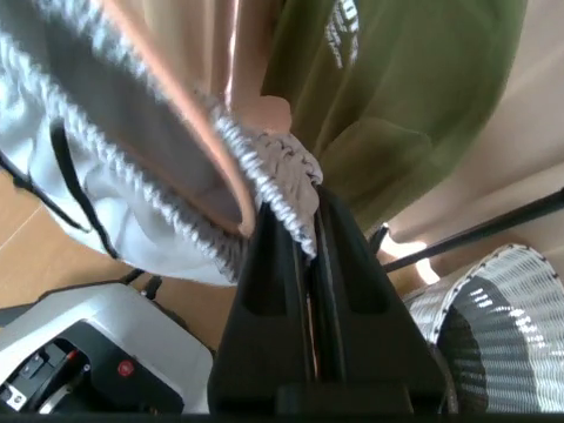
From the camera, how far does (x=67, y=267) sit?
998 millimetres

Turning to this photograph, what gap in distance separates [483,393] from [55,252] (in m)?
1.100

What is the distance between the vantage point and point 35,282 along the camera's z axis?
38.53 inches

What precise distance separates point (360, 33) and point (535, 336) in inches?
27.40

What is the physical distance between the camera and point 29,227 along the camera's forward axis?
1.008 metres

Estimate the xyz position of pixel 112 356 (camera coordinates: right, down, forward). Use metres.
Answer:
(-0.329, 0.280, 0.725)

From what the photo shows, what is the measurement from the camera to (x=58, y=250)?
1003 mm

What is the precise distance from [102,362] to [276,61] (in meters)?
0.641

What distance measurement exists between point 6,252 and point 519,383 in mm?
1249

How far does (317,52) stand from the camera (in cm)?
48.2

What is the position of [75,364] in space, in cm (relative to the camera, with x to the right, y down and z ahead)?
(-39.5, 29.3, 71.4)

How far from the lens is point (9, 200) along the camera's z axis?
101.8 centimetres

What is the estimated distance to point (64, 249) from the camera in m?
1.006

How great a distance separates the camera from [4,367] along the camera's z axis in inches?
27.38

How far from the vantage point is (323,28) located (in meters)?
0.452

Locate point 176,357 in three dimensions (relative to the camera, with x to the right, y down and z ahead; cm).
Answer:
(-20.9, 28.9, 74.5)
